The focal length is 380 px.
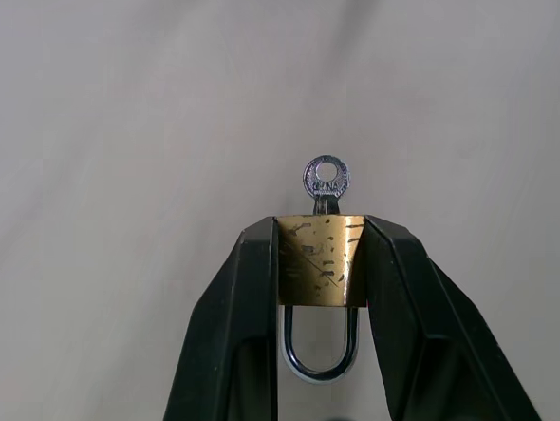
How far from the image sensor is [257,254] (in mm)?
74

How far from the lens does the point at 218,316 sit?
6.4cm

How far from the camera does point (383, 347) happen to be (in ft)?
0.249

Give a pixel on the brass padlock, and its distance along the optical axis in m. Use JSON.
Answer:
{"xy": [320, 262], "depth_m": 0.087}

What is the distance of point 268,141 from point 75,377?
0.100 m

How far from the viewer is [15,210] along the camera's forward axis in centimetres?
13.5

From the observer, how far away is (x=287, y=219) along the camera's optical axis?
90mm

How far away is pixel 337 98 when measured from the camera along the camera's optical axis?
15.2 centimetres

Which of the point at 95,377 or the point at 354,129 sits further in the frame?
the point at 354,129

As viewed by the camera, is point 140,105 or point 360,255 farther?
point 140,105

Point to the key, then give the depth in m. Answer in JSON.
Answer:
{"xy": [326, 181], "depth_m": 0.102}

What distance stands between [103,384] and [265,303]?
2.96 inches

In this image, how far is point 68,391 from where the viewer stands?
0.359ft

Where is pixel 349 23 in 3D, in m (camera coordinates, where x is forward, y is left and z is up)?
(0.166, -0.031, 0.085)

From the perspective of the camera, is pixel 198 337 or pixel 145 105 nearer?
pixel 198 337

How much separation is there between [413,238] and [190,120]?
103 millimetres

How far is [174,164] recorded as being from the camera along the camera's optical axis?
0.463 feet

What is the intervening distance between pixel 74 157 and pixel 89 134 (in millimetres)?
11

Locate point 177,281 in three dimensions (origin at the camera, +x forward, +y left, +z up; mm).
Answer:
(124, 34, -23)

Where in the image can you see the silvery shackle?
(318, 357)
